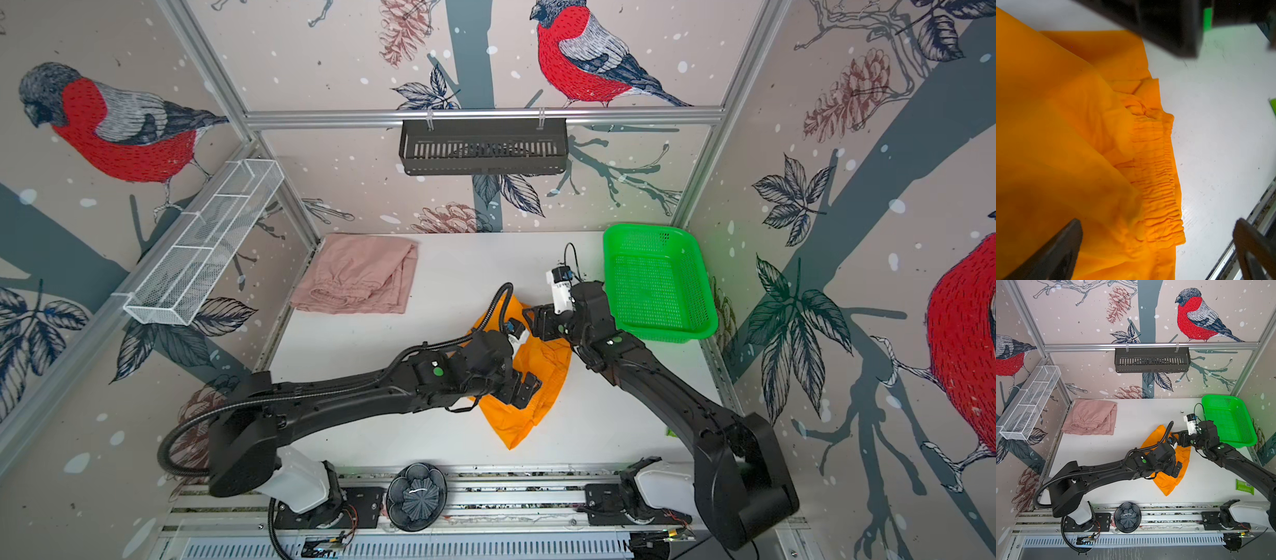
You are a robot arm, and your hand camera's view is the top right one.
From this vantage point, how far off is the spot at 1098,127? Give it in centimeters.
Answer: 17.5
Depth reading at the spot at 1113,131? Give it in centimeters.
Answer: 17.4
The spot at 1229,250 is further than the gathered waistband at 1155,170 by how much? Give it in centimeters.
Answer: 4.9
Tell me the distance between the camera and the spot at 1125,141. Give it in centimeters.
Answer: 17.8
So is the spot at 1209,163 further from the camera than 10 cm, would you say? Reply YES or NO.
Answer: YES
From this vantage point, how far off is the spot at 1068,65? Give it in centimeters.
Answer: 17.6
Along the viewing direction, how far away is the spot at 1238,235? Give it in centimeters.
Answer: 8.3
